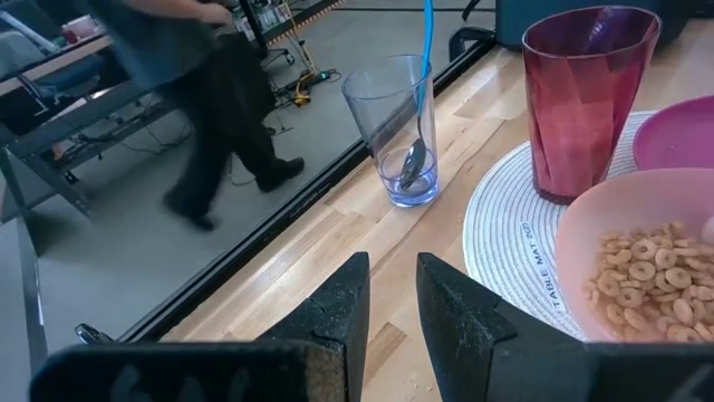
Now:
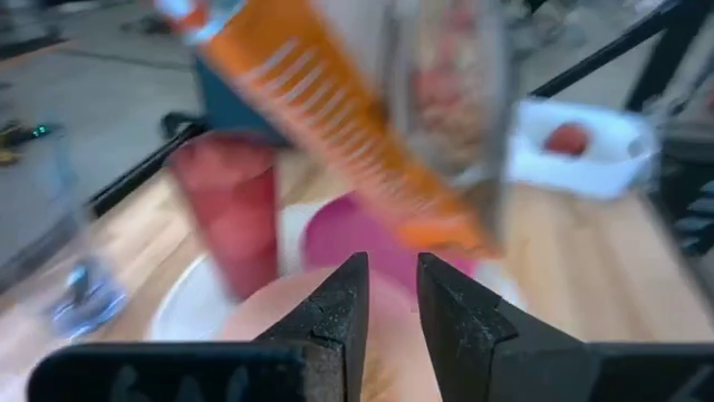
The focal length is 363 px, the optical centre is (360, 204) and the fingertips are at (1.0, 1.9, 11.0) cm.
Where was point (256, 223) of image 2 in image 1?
[600, 113]
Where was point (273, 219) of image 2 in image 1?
[618, 115]
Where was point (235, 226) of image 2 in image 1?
[572, 114]
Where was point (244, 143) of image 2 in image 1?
[596, 18]
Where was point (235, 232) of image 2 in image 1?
[571, 122]
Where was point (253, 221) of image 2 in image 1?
[597, 110]
